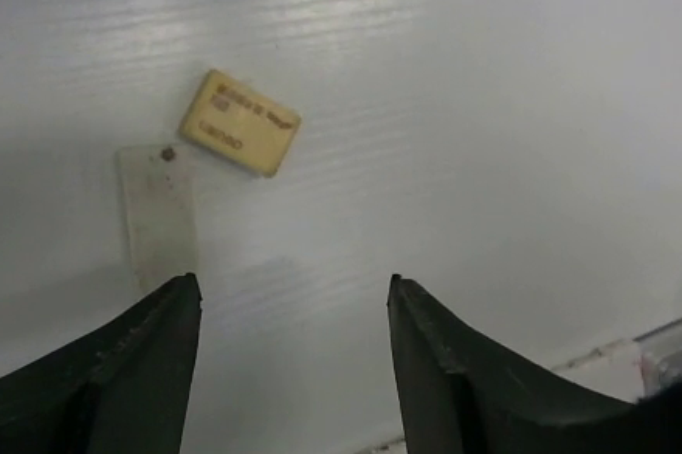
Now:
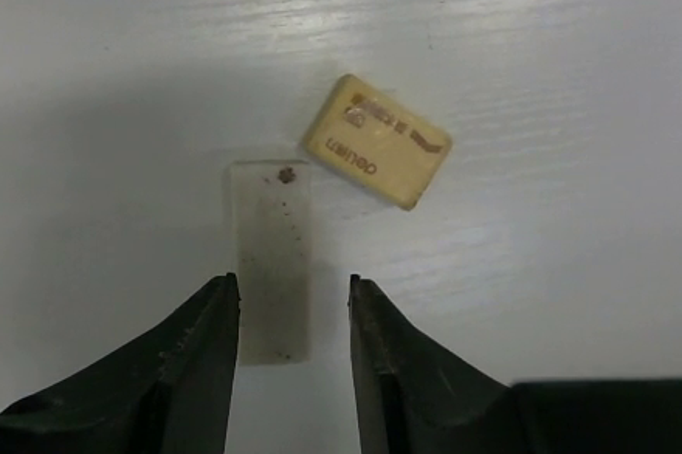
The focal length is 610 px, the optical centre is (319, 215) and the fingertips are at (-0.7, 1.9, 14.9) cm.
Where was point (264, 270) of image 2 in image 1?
[155, 236]
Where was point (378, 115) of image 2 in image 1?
[239, 101]
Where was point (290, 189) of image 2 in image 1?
[172, 166]
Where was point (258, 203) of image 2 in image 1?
[146, 179]
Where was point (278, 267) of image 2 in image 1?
[167, 233]
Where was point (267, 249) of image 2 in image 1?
[156, 218]
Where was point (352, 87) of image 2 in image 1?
[216, 79]
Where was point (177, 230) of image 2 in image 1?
[74, 209]
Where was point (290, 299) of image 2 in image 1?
[179, 260]
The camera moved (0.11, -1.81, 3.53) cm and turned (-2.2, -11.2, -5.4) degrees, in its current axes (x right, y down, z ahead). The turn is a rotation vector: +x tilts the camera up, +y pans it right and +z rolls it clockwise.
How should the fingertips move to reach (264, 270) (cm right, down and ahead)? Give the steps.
Same point in image 1: (155, 236)
Lens distortion: small
With the camera's turn undone = (155, 236) rotated by (2.2, 11.2, 5.4) degrees = (278, 203)
Disparity in y = 203 − 270 = -67 px
Pixels from centre = 203 − 215 = -12 px
Depth = (focal length × move down − pixels from centre × move ahead) ÷ disparity = (610 × (-1.81) − (-12) × 3.53) ÷ (-67) = (-1104.1 − (-42.36)) ÷ (-67) = -1061.74 ÷ (-67) = 15.8 cm
Right of the camera = (x − centre x) × depth ÷ focal length = (264 − 319) × 15.8 ÷ 610 = -1.4 cm
Down from the camera = (y − centre y) × depth ÷ focal length = (270 − 215) × 15.8 ÷ 610 = 1.4 cm
Offset = (right, down, depth) − fingertips = (-1.4, 1.4, 15.8) − (-0.7, 1.9, 14.9) = (-0.7, -0.5, 0.9) cm
Between the fingers? maybe
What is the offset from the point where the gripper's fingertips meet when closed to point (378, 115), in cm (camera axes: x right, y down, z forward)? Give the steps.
Same point in image 1: (239, 101)
Lens distortion: small
With the camera's turn undone = (239, 101) rotated by (2.2, 11.2, 5.4) degrees = (371, 76)
Disparity in y = 76 − 115 = -39 px
Pixels from centre = 76 − 215 = -139 px
Depth = (focal length × move down − pixels from centre × move ahead) ÷ disparity = (610 × (-1.81) − (-139) × 3.53) ÷ (-39) = (-1104.1 − (-490.67)) ÷ (-39) = -613.43 ÷ (-39) = 15.7 cm
Right of the camera = (x − centre x) × depth ÷ focal length = (378 − 319) × 15.7 ÷ 610 = 1.5 cm
Down from the camera = (y − centre y) × depth ÷ focal length = (115 − 215) × 15.7 ÷ 610 = -2.6 cm
Offset = (right, down, depth) − fingertips = (1.5, -2.6, 15.7) − (-0.7, 1.9, 14.9) = (2.2, -4.5, 0.8) cm
Between the fingers? no
